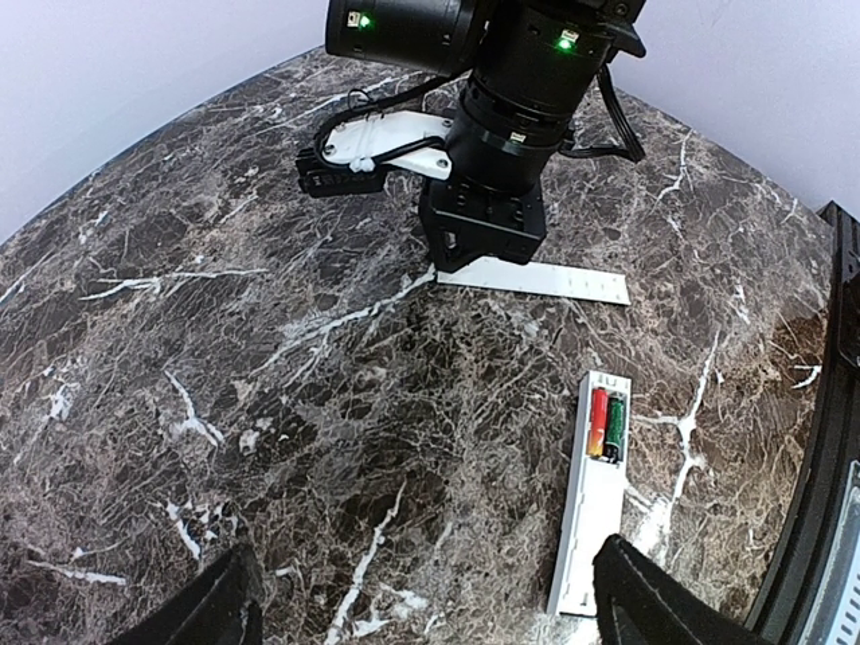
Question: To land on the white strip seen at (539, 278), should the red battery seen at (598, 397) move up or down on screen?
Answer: Up

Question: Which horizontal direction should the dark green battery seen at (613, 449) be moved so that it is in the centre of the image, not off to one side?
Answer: Left

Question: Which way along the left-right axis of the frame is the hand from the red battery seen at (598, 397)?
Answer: Left

